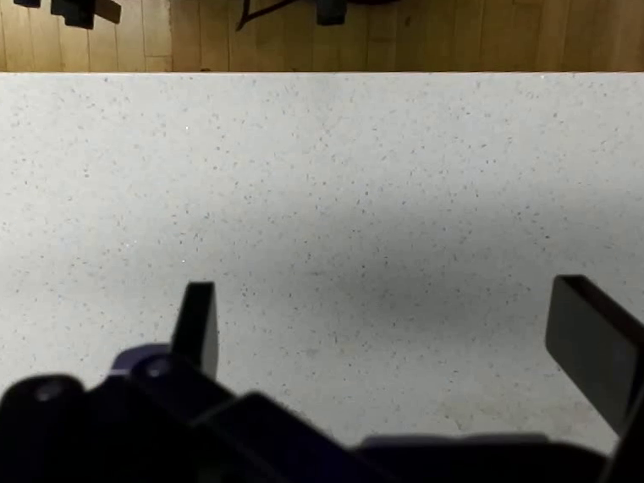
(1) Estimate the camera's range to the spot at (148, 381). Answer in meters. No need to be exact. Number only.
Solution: 0.11
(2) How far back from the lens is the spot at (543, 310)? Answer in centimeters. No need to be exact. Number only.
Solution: 54
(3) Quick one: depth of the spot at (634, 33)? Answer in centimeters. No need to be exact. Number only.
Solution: 135
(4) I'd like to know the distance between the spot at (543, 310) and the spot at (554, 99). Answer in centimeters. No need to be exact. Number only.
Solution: 17
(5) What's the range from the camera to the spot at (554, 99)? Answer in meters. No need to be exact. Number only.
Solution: 0.49
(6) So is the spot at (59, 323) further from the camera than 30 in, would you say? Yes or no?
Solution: no
